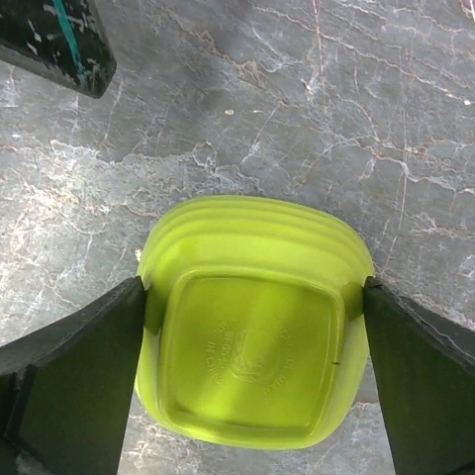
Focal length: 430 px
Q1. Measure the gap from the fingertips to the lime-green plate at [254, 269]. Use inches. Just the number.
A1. 0.6

